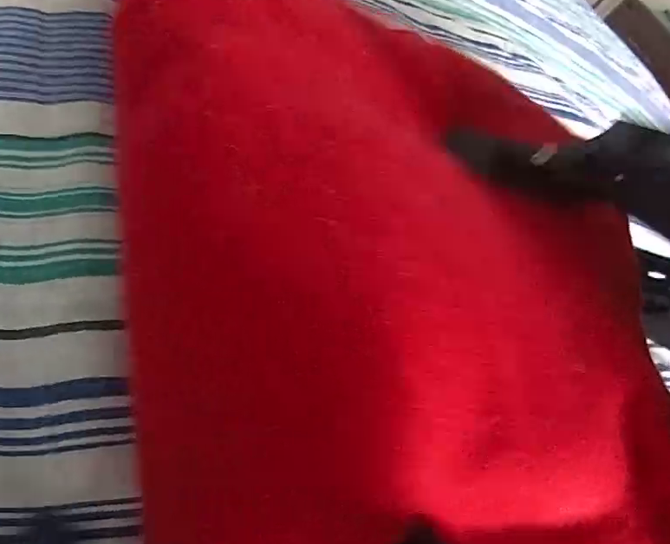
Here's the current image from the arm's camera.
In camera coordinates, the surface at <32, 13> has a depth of 16.4 centimeters.
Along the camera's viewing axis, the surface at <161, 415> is 9.5 centimeters out.
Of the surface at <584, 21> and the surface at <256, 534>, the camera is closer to the surface at <256, 534>.
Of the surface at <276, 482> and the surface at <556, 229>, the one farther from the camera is the surface at <556, 229>.
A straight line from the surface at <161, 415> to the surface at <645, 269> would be 16.0 centimeters long.
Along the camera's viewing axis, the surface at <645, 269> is 16.3 centimeters out.
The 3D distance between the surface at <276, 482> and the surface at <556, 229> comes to 12.4 centimeters.
